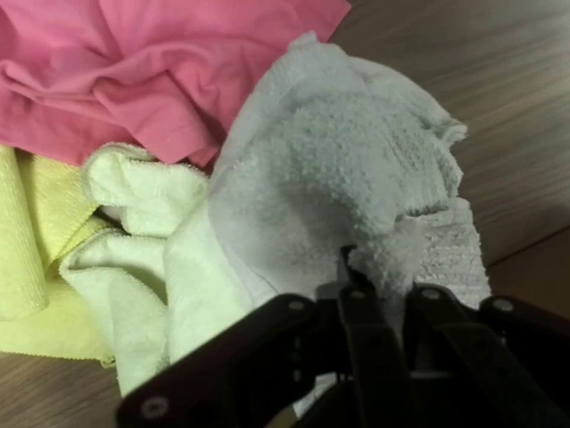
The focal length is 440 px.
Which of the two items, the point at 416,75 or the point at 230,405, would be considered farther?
the point at 416,75

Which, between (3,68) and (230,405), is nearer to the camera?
(230,405)

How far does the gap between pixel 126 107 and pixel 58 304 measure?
15.2 centimetres

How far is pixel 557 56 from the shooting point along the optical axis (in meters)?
0.298

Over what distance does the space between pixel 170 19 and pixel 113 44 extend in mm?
36

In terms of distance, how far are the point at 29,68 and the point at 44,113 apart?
0.039m

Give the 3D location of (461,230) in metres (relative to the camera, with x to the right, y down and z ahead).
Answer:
(0.069, 0.006, 0.169)

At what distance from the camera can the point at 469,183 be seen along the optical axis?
0.315 meters

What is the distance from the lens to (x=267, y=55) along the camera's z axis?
270 mm

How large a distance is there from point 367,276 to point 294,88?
0.276 ft

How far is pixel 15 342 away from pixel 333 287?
10.76 inches

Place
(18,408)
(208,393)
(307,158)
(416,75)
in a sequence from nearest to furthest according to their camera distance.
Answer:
(208,393) < (307,158) < (416,75) < (18,408)

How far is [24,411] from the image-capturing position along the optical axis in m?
0.330

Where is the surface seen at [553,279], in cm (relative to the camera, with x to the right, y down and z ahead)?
(17.7, 4.3, 28.5)

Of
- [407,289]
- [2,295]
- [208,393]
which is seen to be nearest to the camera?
[208,393]

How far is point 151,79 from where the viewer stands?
0.248 m

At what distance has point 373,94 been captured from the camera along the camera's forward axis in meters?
0.178

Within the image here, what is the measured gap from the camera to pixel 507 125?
1.006 ft

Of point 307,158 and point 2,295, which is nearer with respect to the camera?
point 307,158

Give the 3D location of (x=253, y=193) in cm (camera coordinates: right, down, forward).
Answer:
(-1.3, -0.8, 17.7)

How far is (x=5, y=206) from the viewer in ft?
0.841

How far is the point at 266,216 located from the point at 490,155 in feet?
0.686

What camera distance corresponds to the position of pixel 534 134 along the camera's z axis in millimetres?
310
